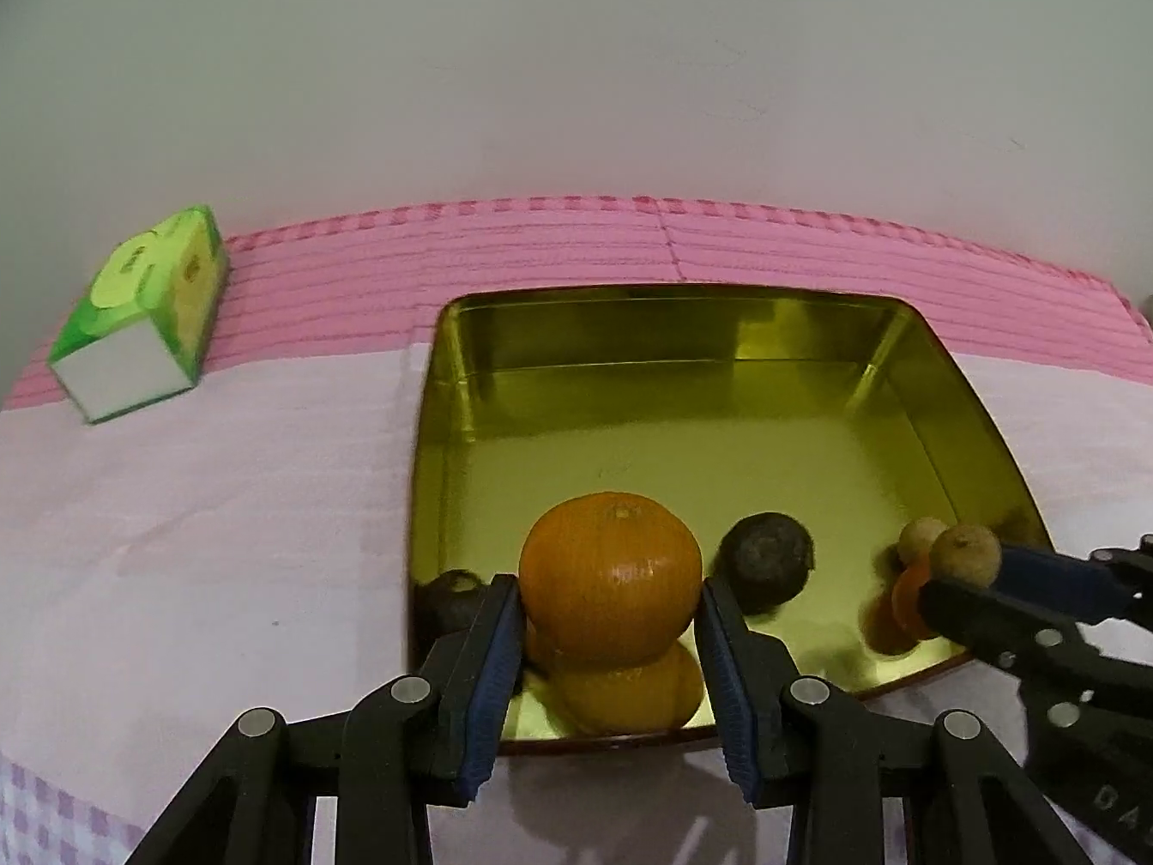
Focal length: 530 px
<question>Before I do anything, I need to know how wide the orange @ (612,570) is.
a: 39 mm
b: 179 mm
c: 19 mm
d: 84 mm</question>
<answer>a</answer>
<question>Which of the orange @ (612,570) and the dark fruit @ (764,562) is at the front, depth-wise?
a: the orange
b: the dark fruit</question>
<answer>a</answer>
